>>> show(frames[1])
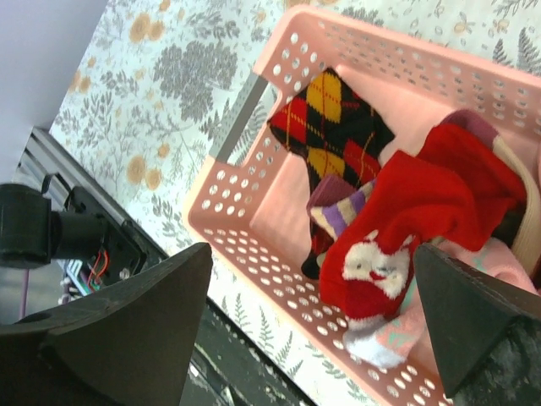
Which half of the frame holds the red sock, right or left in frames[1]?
right

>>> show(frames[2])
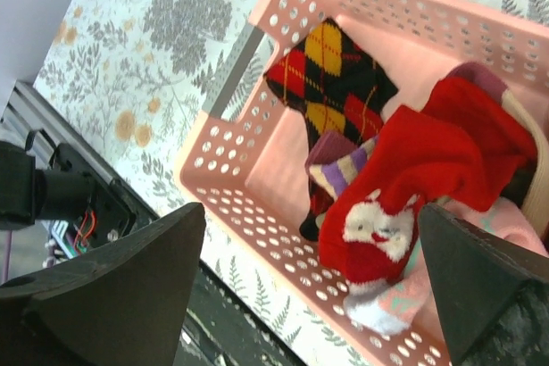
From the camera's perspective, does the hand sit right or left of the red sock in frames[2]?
left

